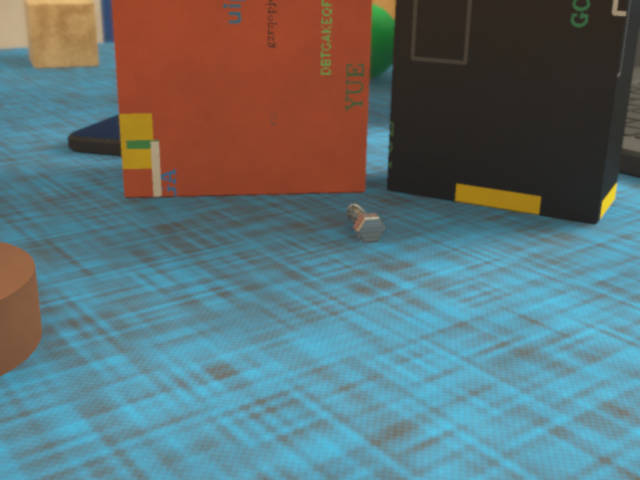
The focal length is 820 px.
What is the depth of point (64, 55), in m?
0.665
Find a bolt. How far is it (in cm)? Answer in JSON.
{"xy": [365, 224], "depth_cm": 28.7}
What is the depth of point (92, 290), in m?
0.247
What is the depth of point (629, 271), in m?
0.269
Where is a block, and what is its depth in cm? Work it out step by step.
Position in the image: (61, 33)
Edges: (27, 34), (96, 32)
Size in pixels = sqrt((96 - 27)^2 + (34 - 32)^2) = 69 px
Actual size: about 5.3 cm
Depth = focal length * actual size / size in pixels = 820 * 5.3 / 69 = 63.0 cm
